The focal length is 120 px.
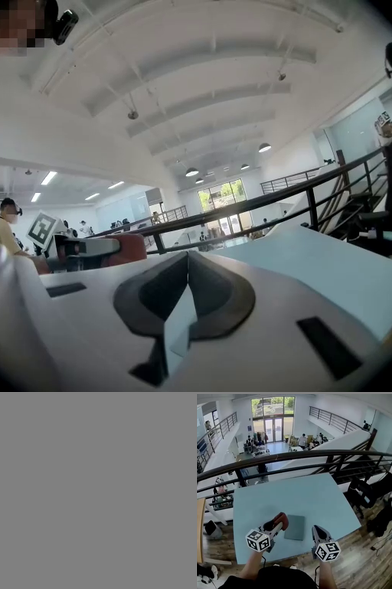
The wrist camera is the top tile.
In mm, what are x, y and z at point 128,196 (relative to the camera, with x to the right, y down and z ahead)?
(-3509, 72, 5424)

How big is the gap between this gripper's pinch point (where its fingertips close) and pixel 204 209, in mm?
6443

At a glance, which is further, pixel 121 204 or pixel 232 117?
pixel 121 204

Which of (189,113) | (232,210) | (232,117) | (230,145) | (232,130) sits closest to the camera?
(232,210)

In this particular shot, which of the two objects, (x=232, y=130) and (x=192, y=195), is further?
(x=192, y=195)

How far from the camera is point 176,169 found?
620.6cm

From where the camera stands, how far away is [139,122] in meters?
2.823

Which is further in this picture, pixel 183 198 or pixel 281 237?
pixel 183 198

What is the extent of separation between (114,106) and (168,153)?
2.859 metres

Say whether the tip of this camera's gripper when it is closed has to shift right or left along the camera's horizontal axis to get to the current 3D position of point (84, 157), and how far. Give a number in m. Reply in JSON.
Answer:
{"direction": "left", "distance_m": 2.302}

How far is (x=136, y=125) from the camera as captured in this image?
9.482 feet

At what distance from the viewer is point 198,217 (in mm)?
925

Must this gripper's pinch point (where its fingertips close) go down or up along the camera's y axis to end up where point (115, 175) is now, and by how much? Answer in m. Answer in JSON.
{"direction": "up", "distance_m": 0.579}

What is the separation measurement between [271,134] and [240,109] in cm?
233.5

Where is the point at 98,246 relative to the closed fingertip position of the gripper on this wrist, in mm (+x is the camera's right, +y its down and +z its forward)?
(-153, 38, 45)

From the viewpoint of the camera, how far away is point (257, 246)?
0.663 metres

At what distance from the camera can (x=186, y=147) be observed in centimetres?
471.8

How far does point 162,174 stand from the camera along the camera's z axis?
5260 mm

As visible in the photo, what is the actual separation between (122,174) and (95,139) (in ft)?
3.796

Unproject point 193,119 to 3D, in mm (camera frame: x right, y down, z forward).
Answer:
(-38, -2544, 3388)

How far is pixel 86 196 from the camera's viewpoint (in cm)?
458.6

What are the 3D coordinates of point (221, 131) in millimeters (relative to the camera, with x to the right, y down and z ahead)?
(1073, -2607, 4321)

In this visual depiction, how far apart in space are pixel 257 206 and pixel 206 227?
5553 millimetres

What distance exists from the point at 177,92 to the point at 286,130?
166.50 inches

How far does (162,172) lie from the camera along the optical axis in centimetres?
519.7

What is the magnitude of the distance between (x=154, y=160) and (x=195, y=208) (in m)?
3.402

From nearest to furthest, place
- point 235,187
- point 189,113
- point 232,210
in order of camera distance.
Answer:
point 232,210
point 189,113
point 235,187
